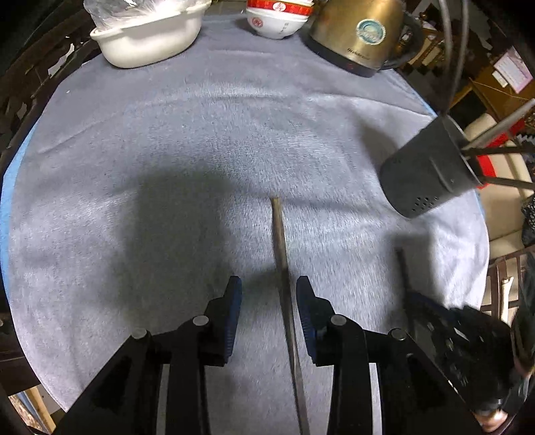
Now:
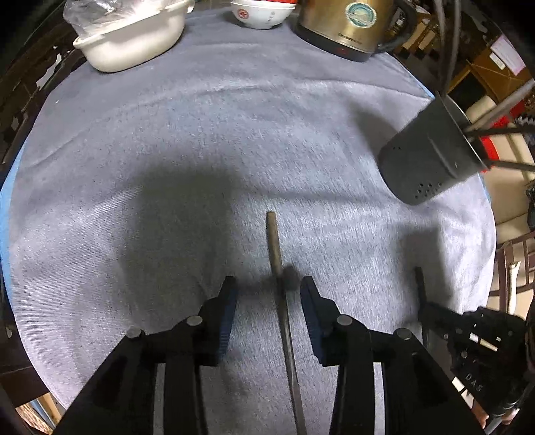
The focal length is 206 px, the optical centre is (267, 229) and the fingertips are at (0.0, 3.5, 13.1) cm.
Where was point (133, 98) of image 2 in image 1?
[148, 96]
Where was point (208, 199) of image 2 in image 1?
[219, 202]
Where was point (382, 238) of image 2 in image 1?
[380, 247]
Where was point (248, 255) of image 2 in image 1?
[255, 256]
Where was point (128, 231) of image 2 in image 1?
[138, 226]
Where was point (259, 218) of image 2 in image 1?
[268, 221]
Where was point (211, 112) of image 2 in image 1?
[225, 117]
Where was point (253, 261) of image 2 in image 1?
[259, 262]
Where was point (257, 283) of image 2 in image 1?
[262, 283]
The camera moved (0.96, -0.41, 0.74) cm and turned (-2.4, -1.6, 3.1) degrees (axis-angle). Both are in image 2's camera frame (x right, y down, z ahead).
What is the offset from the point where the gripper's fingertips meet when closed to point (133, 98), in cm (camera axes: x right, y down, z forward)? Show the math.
Same point in image 1: (148, 96)
Lens distortion: too large to triangulate
Depth by eye ≈ 15.3 cm
Right of the camera ≈ -14.4 cm
Down from the camera ≈ -14.1 cm
Offset = (right, down, depth) − fingertips = (-14.4, -14.1, 15.3) − (0.0, 3.5, 13.1) = (-14.4, -17.6, 2.2) cm
Between the fingers? no
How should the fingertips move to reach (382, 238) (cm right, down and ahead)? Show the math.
Same point in image 1: (380, 247)
Lens distortion: too large to triangulate
Depth by eye ≈ 15.9 cm
Right of the camera ≈ 10.1 cm
Down from the camera ≈ 0.7 cm
Offset = (right, down, depth) − fingertips = (10.1, 0.7, 15.9) − (0.0, 3.5, 13.1) = (10.1, -2.8, 2.8) cm
Between the fingers? no
